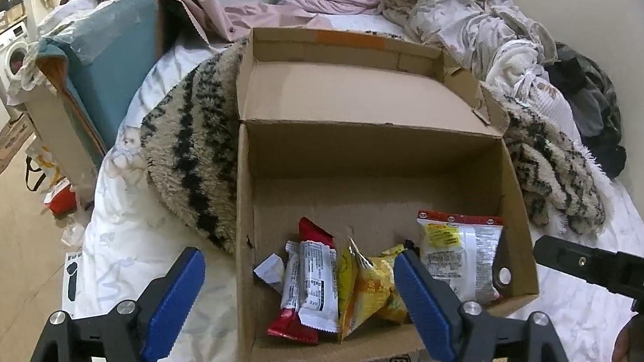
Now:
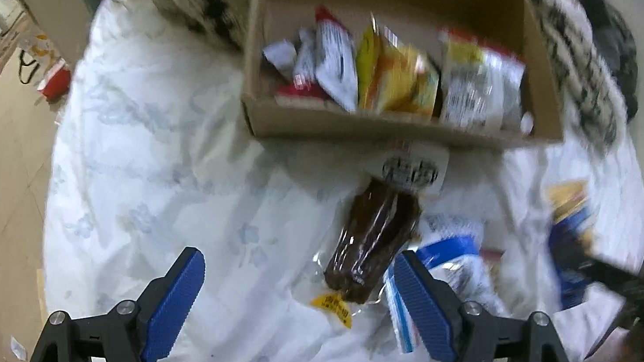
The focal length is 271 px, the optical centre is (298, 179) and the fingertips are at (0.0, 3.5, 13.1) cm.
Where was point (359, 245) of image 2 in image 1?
out of view
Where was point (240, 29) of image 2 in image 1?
[231, 241]
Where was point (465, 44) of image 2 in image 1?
[442, 225]
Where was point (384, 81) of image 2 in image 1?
[360, 302]
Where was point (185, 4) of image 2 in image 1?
[178, 210]
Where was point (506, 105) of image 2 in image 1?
[480, 283]
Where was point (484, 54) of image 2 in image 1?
[460, 232]
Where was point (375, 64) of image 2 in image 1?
[352, 286]
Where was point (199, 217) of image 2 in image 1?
out of view
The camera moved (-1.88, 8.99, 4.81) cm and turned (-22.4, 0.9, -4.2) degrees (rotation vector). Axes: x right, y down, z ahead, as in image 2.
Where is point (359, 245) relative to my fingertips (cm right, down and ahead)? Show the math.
Same point in image 1: out of view, so can't triangulate
Estimated depth ≈ 17.5 cm
Right of the camera ≈ 4.1 cm
Down from the camera ≈ 4.4 cm
From the fingertips = (right, down, depth) - fingertips = (4.1, 4.4, 17.5) - (0.0, 3.5, 13.1) = (4.1, 0.9, 4.4) cm
Between the fingers? no
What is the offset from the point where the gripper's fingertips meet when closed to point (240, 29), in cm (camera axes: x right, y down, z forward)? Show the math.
Same point in image 1: (231, 241)
Lens distortion: too large to triangulate
Estimated depth ≈ 21.3 cm
Right of the camera ≈ -5.2 cm
Down from the camera ≈ -13.6 cm
From the fingertips = (right, down, depth) - fingertips = (-5.2, -13.6, 21.3) - (0.0, 3.5, 13.1) = (-5.2, -17.1, 8.2) cm
Between the fingers? no
